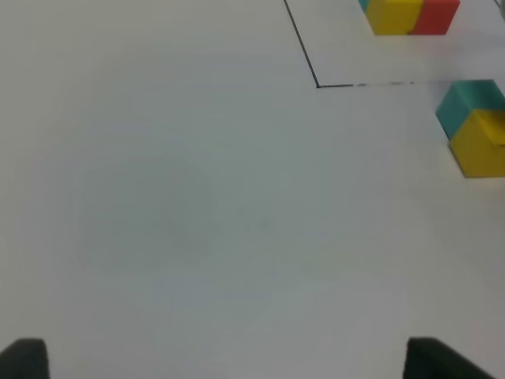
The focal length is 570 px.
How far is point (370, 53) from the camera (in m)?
0.56
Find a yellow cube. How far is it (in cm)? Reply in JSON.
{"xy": [393, 8], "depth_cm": 55.2}
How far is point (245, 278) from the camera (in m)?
0.40
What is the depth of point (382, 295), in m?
0.40
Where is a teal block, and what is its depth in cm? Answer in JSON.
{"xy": [467, 97], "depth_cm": 47.5}
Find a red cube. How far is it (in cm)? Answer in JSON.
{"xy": [441, 3], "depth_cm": 55.1}
